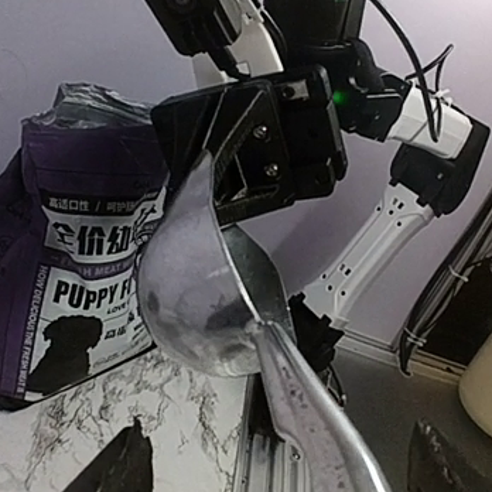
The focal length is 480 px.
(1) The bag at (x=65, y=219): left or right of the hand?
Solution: The bag at (x=65, y=219)? left.
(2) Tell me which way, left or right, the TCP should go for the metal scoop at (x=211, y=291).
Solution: Left, no doubt.
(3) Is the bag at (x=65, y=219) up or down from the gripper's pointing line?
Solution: It's down in the gripper's frame.
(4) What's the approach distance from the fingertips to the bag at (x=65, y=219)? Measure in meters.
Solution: 0.281 m in the pointing direction.
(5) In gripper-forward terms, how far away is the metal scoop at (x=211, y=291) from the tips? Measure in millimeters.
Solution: Roughly 62 mm.
